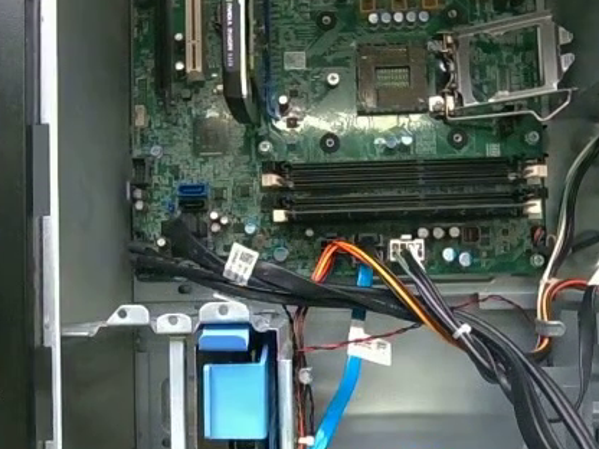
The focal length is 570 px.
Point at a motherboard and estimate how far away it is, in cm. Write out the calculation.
Pixel: (336, 72)
Edge pixels: (131, 97), (536, 97)
Apparent size = 536 - 131 = 405 px
Real size ≈ 23.4 cm
Depth = focal length * real size / apparent size = 570 * 23.4 / 405 = 32.9 cm
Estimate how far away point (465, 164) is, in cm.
32.8
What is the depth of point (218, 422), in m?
0.199
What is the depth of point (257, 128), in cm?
34.4
